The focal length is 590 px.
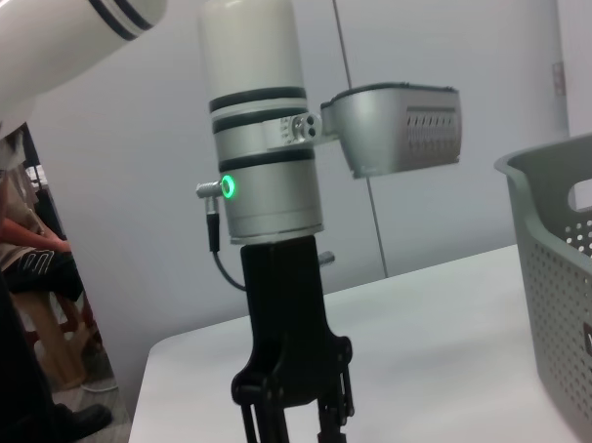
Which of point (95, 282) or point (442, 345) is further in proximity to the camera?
point (95, 282)

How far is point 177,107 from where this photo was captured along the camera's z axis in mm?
739

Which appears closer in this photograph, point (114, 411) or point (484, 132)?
point (484, 132)

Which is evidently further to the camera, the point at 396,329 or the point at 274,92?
the point at 396,329

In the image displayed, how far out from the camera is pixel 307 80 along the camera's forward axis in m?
0.755

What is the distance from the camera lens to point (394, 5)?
737 mm

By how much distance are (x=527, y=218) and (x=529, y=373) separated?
0.181 metres

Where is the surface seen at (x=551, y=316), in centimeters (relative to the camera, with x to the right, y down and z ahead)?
(18.1, 6.8, 42.1)

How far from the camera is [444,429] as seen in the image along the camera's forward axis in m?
0.471

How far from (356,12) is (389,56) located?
68 millimetres

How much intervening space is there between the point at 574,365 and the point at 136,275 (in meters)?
0.549

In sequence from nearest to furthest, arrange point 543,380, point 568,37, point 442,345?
point 543,380, point 442,345, point 568,37

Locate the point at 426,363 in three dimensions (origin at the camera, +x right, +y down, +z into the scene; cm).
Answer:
(12.5, 13.7, 56.9)

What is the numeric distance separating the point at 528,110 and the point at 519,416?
44.8cm

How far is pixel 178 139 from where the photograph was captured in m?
0.747

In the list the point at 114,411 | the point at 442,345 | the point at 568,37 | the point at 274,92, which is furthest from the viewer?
the point at 114,411

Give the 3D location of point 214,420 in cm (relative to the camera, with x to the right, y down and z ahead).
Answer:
(-7.7, 18.8, 56.3)

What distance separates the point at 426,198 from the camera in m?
0.807

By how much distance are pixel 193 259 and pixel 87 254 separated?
0.438 feet

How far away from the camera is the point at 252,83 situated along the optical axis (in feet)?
1.055

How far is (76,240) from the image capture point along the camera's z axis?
2.498ft

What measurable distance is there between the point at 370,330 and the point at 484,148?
306 mm

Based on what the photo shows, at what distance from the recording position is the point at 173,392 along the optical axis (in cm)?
63.3
